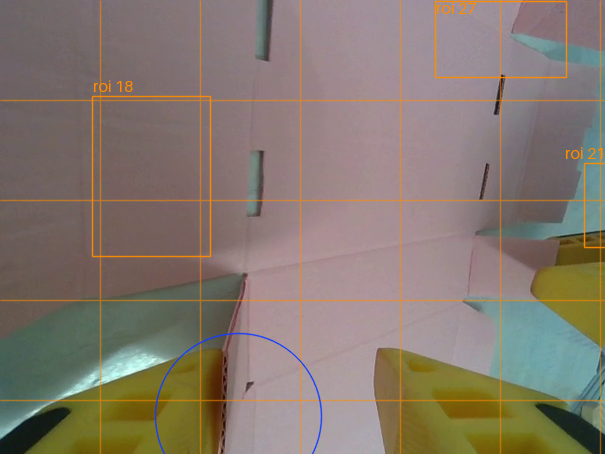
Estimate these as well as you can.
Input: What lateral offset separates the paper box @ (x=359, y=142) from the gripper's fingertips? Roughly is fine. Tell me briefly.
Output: Best guess: 1 inch to the right.
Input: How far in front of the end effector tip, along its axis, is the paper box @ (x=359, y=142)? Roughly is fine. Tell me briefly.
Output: The paper box @ (x=359, y=142): 3 inches.
